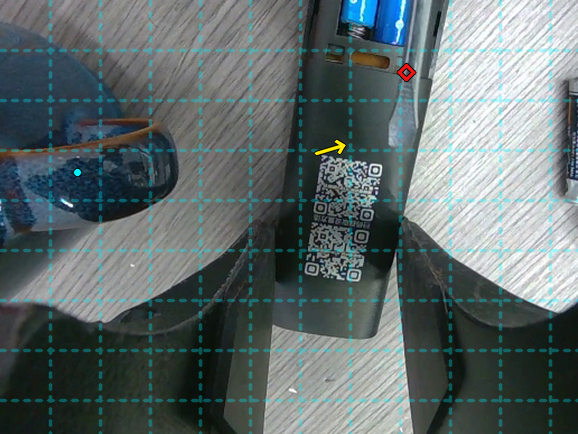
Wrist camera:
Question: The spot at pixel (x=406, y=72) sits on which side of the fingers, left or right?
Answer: Right.

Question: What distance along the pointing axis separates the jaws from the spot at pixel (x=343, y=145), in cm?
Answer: 0.9 centimetres.

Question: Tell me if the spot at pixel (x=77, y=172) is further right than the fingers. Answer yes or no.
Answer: No.

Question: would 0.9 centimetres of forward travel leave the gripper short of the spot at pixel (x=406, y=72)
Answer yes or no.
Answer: Yes.

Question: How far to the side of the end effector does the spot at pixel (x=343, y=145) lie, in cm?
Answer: 0.2 centimetres to the right.

